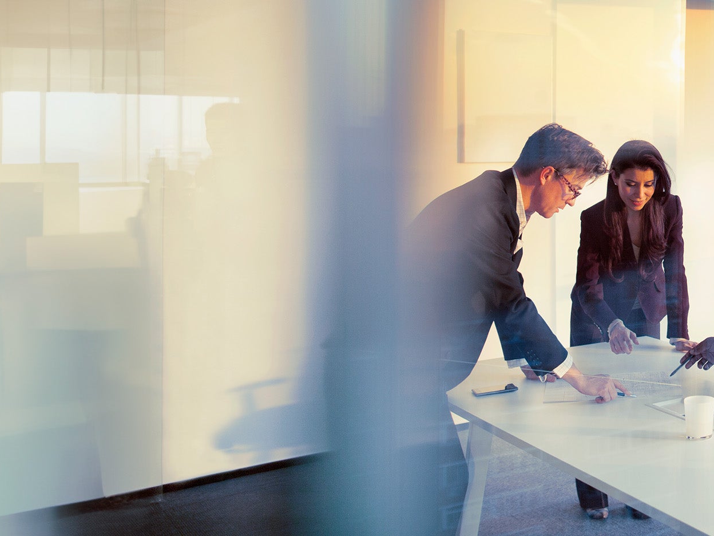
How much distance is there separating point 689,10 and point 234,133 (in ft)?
3.71

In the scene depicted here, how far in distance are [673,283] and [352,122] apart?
0.89 metres

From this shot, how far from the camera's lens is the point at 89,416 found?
185 cm

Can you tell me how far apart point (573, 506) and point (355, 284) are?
0.79m

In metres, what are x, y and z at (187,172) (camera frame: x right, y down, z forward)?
(-0.45, -0.25, 2.02)

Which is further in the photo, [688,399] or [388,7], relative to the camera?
[388,7]

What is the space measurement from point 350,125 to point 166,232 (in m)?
0.58

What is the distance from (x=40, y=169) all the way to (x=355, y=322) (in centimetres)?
94

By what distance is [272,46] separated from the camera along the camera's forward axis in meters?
2.09

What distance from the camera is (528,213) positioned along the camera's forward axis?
6.40 ft

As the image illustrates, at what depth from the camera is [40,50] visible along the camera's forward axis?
1.71m

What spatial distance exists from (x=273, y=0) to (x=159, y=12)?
32cm

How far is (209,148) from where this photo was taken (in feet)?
6.76

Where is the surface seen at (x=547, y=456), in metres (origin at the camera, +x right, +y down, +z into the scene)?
(0.39, 0.39, 1.67)

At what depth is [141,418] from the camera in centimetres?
197

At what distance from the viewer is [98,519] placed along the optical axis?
1.86m

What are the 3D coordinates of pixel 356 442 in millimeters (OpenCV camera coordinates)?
(-5, 493, 2199)

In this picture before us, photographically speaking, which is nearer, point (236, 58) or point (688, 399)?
point (688, 399)

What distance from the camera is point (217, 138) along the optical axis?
208 centimetres

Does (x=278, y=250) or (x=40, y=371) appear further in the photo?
(x=278, y=250)

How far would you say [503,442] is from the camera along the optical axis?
73.6 inches
